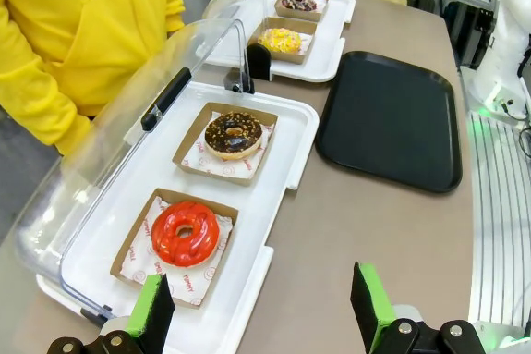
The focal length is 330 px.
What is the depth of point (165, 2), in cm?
65.0
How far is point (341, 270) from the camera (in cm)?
42.3
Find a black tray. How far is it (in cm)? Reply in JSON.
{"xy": [388, 124], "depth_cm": 56.3}
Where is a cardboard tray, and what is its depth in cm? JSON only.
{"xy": [267, 119], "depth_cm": 55.8}
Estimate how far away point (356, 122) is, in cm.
56.8
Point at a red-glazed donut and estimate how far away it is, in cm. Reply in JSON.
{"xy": [181, 251], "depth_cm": 41.3}
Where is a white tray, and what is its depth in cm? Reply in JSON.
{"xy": [203, 335], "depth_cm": 38.1}
